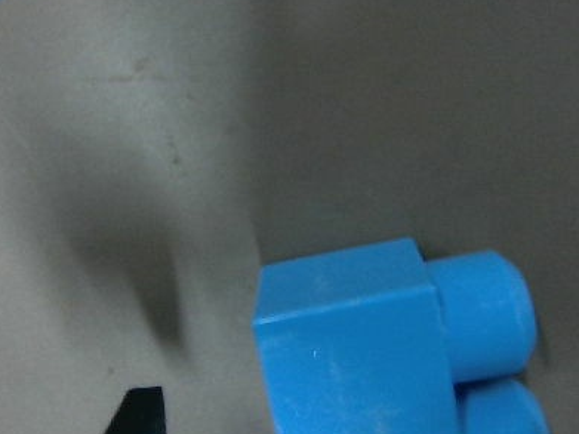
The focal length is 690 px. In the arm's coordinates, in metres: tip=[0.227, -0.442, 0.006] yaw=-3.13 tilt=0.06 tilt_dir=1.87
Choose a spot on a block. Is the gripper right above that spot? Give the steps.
Block: pixel (381, 368)
Where the gripper would land: (378, 395)
Gap right in the image ≈ -0.001 m
Gap up in the image ≈ 0.016 m
Image right, in the arm's axes = (cos(yaw), sin(yaw)) = (cos(-3.13), sin(-3.13)) = (-1.000, -0.012)
Image up, in the arm's axes = (-sin(yaw), cos(yaw)) = (0.012, -1.000)
Move = gap right × image right + gap up × image up = -0.001 × (-1.000, -0.012) + 0.016 × (0.012, -1.000) = (0.001, -0.016) m
Goal = tip + move = (0.227, -0.442) + (0.001, -0.016) = (0.228, -0.458) m
Distance to move = √(0.001² + (-0.016)²) = 0.016 m
Lined up (within 0.02 m)? 0.016 < 0.02, so yes
